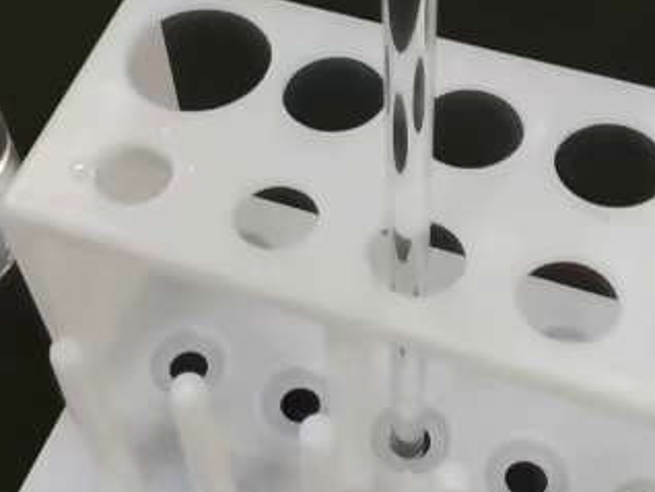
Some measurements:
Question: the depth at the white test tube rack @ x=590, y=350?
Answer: 221 mm.

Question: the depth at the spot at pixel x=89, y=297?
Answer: 285 mm.

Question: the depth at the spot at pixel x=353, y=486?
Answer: 295 mm.

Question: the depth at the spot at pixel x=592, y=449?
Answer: 300 mm.

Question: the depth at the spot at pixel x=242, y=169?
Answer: 246 mm.

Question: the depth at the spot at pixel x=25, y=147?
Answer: 365 mm.

